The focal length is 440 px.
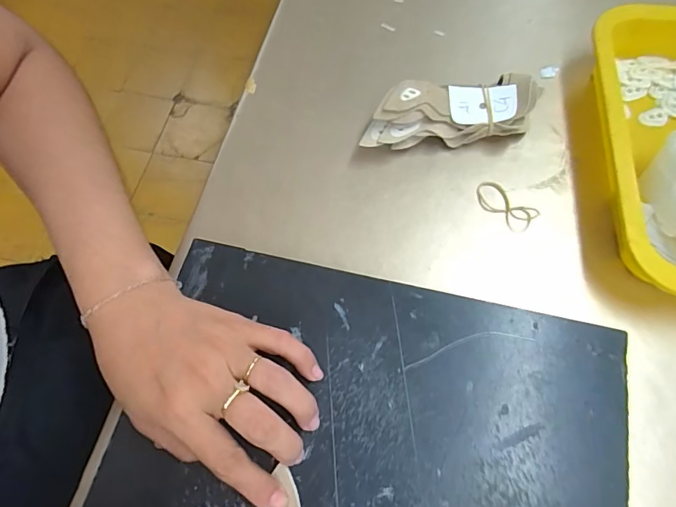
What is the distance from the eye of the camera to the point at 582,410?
10.34 inches

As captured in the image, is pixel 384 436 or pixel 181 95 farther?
pixel 181 95

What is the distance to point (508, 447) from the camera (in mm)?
258

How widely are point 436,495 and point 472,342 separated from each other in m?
0.093

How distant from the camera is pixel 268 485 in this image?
24.4cm

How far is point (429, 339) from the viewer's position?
0.938ft

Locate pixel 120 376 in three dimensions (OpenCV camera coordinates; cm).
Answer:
(-12.3, 6.9, 24.6)

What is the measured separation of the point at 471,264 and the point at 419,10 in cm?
27.8

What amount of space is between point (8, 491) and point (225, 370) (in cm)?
17.8

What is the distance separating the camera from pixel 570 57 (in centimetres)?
40.0

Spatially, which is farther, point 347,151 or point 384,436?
point 347,151

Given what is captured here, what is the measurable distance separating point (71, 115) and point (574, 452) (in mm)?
384

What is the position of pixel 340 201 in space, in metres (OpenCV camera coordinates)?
(0.002, -0.043, 0.355)

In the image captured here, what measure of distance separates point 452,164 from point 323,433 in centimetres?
23.3

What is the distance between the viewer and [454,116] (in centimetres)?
36.0

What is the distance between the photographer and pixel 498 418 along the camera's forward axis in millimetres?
264

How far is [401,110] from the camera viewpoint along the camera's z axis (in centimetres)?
34.2

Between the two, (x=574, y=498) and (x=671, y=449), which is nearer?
(x=574, y=498)

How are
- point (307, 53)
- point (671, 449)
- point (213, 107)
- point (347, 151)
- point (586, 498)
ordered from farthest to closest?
point (213, 107) > point (307, 53) > point (347, 151) > point (671, 449) > point (586, 498)

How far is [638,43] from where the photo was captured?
380mm

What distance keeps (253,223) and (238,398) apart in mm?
157

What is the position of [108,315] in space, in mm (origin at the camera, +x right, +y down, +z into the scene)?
(-133, 36, 253)

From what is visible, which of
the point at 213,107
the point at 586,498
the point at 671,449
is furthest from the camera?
the point at 213,107
